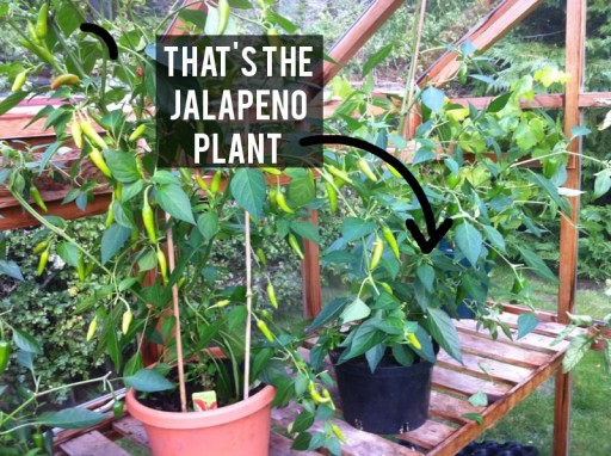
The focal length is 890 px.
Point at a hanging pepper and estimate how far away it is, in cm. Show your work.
Position in the image: (149, 220)
Endpoints: (144, 191), (153, 242)
Apparent size = sqrt((153 - 144)^2 + (242 - 191)^2) = 52 px
True size ≈ 8.0 cm
Depth = focal length * true size / apparent size = 890 * 8.0 / 52 = 136.9 cm
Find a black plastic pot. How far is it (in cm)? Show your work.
Position in the image: (383, 394)
Endpoints: (338, 386), (429, 401)
Apparent size = sqrt((429 - 338)^2 + (401 - 386)^2) = 92 px
True size ≈ 20.2 cm
Depth = focal length * true size / apparent size = 890 * 20.2 / 92 = 195.4 cm
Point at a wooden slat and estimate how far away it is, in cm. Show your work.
Position in the image: (522, 342)
Endpoints: (456, 325), (565, 349)
Apparent size = sqrt((565 - 456)^2 + (349 - 325)^2) = 112 px
True size ≈ 32.2 cm
Depth = focal length * true size / apparent size = 890 * 32.2 / 112 = 255.9 cm
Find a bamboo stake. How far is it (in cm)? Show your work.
Position in the image: (178, 320)
Endpoints: (166, 213), (185, 411)
Apparent size = sqrt((185 - 166)^2 + (411 - 213)^2) = 199 px
True size ≈ 36.2 cm
Depth = focal length * true size / apparent size = 890 * 36.2 / 199 = 161.9 cm
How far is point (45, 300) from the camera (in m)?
2.30
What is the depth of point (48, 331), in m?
2.35
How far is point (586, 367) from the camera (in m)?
3.56
